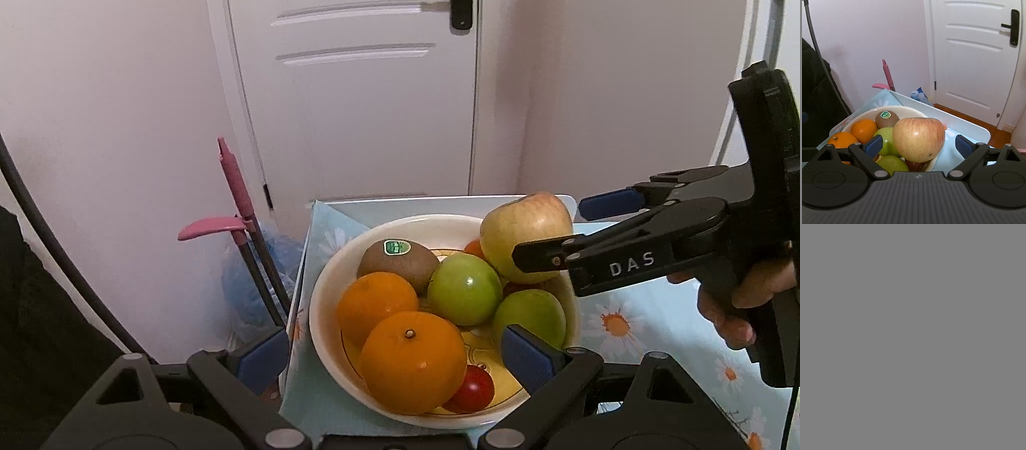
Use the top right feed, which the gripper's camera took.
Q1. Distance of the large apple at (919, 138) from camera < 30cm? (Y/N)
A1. Y.

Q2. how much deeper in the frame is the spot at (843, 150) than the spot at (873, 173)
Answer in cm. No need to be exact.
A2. Seen from the camera, the spot at (843, 150) lies further off than the spot at (873, 173) by about 3cm.

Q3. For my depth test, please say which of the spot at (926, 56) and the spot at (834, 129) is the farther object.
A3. For the spot at (926, 56) versus the spot at (834, 129), the deeper object is the spot at (926, 56).

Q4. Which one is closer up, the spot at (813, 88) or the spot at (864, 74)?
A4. From the camera's viewpoint, the closer of the spot at (813, 88) and the spot at (864, 74) is the spot at (813, 88).

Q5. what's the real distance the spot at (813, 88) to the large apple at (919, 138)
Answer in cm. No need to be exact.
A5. The spot at (813, 88) and the large apple at (919, 138) are 50cm apart.

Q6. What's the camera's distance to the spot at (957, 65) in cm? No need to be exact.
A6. The spot at (957, 65) appears at a camera distance of 106cm.

